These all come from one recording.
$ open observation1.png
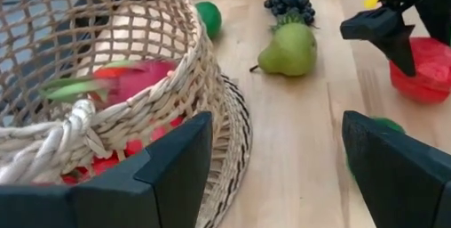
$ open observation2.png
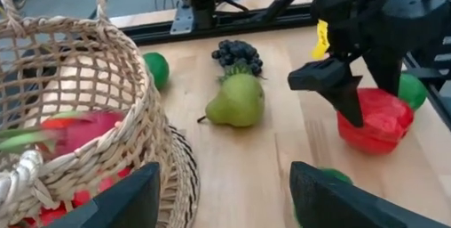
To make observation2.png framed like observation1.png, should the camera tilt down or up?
Down.
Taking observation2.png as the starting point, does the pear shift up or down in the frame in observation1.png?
Up.
